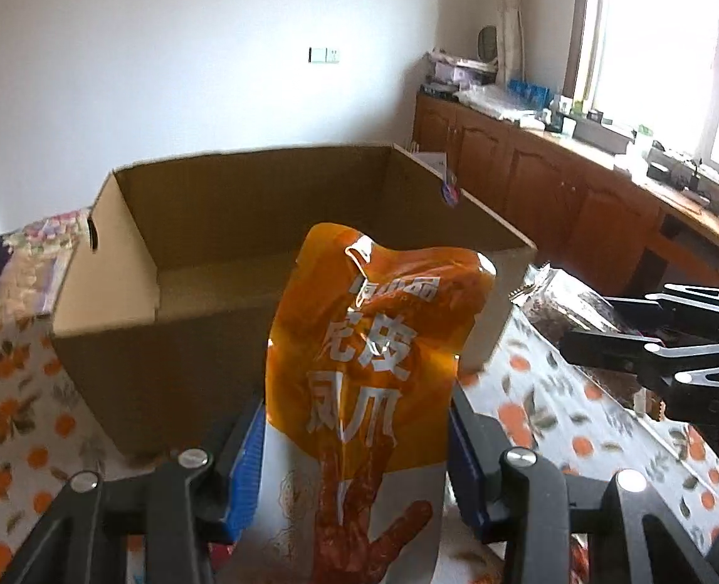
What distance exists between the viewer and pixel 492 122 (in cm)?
158.9

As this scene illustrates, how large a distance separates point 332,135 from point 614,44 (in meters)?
1.631

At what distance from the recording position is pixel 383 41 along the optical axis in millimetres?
1775

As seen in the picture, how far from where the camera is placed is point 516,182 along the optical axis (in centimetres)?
156.4

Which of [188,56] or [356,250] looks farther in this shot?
[188,56]

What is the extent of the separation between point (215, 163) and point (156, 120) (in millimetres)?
1648

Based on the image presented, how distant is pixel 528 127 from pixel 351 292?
1.686 m

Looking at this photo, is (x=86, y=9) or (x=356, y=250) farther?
(x=86, y=9)

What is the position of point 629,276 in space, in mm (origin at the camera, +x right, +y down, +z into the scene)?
(976, -51, 1141)

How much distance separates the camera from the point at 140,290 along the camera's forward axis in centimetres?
30.7

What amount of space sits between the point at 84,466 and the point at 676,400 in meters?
0.342

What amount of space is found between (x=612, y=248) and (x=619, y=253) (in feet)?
0.116

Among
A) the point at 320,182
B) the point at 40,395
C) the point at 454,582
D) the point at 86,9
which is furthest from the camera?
the point at 86,9

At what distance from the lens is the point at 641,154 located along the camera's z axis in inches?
47.81

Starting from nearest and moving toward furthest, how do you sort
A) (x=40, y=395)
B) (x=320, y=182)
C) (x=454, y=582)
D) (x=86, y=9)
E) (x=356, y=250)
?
(x=356, y=250), (x=454, y=582), (x=40, y=395), (x=320, y=182), (x=86, y=9)

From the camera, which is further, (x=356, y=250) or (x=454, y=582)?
(x=454, y=582)

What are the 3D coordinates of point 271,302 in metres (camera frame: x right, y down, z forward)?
(-0.042, 0.005, 0.179)

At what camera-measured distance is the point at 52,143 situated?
134.0cm

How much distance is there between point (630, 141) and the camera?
49.74 inches

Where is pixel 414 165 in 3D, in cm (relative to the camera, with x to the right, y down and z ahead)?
(5.5, -12.8, 37.3)

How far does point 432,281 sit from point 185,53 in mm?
1918

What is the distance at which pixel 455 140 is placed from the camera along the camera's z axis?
6.126ft

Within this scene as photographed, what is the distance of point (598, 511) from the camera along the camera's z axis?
0.061m
